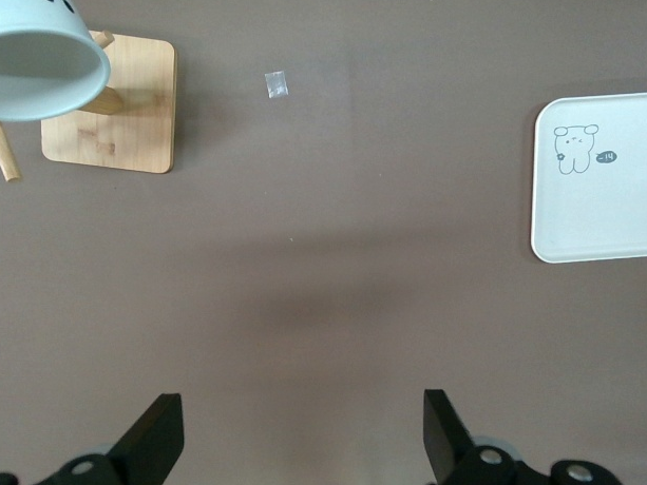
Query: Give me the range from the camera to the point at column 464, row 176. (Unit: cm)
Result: 54.1 centimeters
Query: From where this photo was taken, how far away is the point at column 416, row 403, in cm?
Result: 61.2 centimeters
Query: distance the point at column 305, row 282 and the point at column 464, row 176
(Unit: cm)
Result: 25.9 centimeters
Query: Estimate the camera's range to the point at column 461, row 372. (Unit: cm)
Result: 60.2 centimeters
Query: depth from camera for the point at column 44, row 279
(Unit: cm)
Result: 56.5 centimeters
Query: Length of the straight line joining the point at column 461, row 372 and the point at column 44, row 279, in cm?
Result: 60.8 centimeters
